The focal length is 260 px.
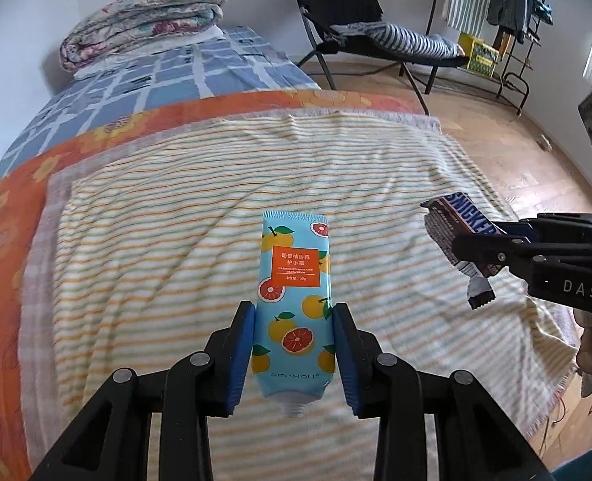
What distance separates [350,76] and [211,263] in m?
1.622

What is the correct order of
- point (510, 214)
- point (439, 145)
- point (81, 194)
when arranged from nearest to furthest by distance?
1. point (81, 194)
2. point (510, 214)
3. point (439, 145)

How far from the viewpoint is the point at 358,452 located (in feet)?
0.440

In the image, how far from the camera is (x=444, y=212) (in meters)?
0.163

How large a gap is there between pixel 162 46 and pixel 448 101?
169.7 centimetres

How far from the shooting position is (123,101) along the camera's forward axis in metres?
0.476

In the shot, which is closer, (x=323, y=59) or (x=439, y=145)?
(x=439, y=145)

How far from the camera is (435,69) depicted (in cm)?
121.8

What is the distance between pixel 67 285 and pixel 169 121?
0.984 feet

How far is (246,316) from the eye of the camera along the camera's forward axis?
10.6 centimetres

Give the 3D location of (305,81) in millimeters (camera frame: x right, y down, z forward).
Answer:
(22, -360, 519)

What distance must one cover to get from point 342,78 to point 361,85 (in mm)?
130

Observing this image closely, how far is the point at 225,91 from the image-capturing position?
47.8 centimetres

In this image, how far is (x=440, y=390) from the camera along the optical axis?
2.52 inches

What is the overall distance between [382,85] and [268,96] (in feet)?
4.260

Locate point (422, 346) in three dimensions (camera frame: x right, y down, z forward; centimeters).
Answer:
(10.3, 8.6, 18.3)

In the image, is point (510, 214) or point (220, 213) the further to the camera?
point (510, 214)

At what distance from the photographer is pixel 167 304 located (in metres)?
0.182

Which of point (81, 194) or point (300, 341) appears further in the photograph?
point (81, 194)

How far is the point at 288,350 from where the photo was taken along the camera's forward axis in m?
0.108

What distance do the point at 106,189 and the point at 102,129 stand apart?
232mm

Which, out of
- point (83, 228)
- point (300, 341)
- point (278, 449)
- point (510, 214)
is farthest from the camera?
point (510, 214)

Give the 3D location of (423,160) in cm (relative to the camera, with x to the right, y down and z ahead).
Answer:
(17.9, -11.3, 32.7)
